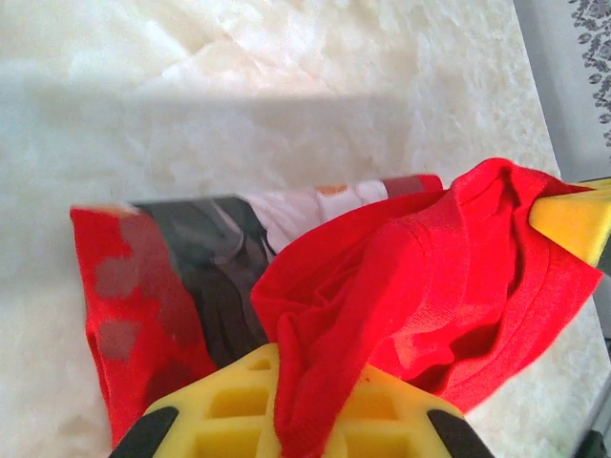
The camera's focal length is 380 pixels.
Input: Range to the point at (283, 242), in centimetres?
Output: 19.0 cm
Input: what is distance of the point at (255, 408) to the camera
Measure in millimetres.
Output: 73 mm
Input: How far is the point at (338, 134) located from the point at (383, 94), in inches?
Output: 2.7 in
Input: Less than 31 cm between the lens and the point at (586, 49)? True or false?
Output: false
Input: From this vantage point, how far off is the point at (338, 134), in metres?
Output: 0.266 m
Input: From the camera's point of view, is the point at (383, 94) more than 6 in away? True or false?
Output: true
